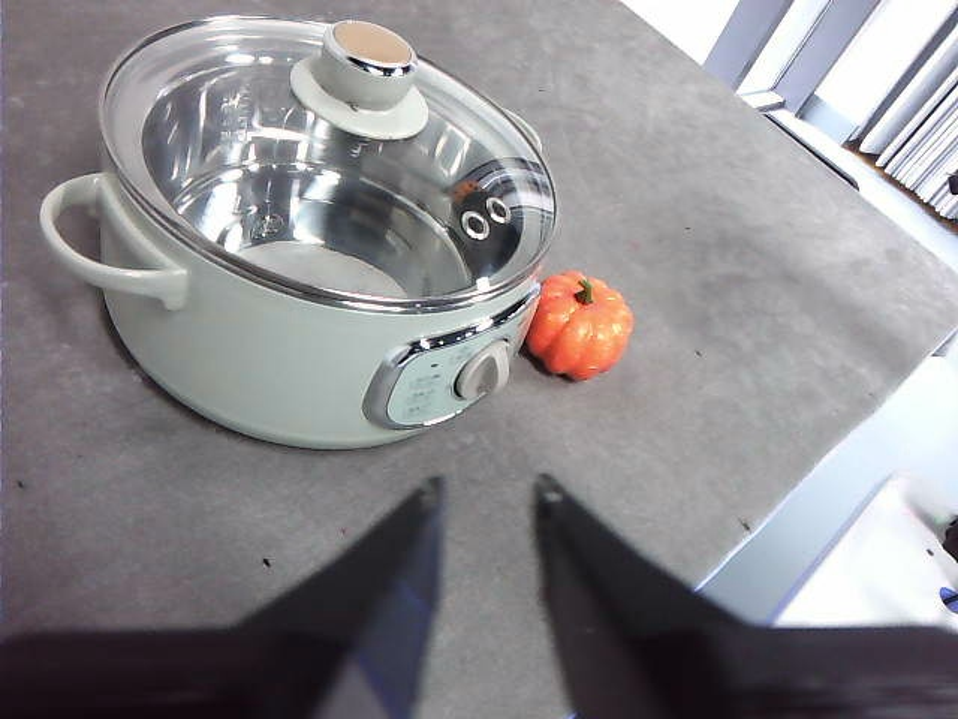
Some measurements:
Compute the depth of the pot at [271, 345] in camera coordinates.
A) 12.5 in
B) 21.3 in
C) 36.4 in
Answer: A
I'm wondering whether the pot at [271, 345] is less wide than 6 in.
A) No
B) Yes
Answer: A
